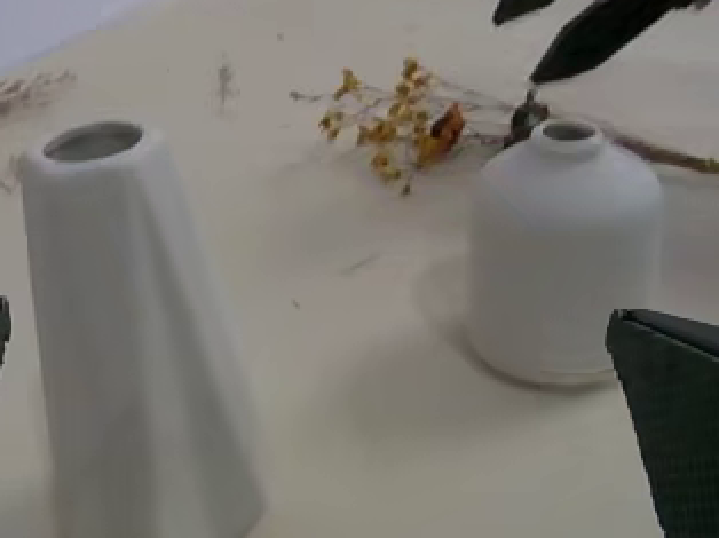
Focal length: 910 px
Of the surface at column 317, row 323 and the surface at column 99, row 255, nearest the camera position is the surface at column 99, row 255.
The distance separating the surface at column 317, row 323 and the surface at column 541, row 99 is roughly 28.1 centimeters.
Looking through the camera, the surface at column 170, row 424 is about 27.8 centimeters away.
